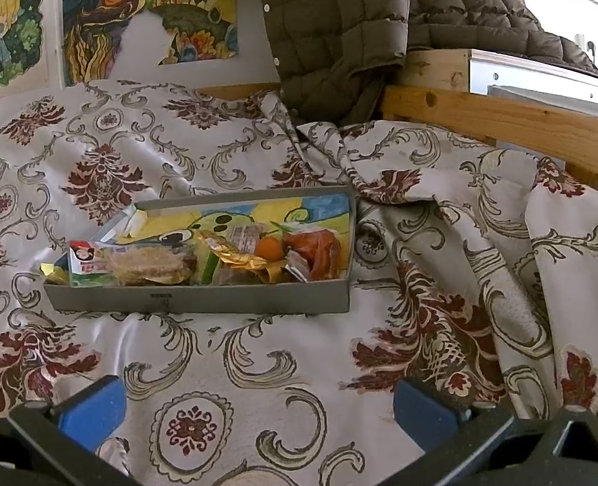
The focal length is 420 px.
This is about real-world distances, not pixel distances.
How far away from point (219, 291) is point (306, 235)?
0.121 meters

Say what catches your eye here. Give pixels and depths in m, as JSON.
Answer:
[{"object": "wooden-railed bed", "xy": [537, 128], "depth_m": 0.420}]

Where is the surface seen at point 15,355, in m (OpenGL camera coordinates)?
(-0.270, -0.104, -0.324)

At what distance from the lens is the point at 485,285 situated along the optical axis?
0.293 metres

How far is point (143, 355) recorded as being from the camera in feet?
1.126

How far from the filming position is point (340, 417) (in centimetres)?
26.9

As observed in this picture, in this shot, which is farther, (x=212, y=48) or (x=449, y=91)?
(x=212, y=48)

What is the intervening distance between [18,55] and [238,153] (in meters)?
0.872

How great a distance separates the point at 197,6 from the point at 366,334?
114.1cm

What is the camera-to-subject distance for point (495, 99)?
486mm

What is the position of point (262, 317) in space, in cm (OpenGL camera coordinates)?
(-3.4, -6.9, -38.7)

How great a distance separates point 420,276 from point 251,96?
2.870ft

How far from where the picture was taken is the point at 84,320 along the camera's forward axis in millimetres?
391

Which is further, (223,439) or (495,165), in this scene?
(495,165)

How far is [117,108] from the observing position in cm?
80.7

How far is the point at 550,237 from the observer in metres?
0.276

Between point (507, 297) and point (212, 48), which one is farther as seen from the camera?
point (212, 48)

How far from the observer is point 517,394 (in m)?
0.241
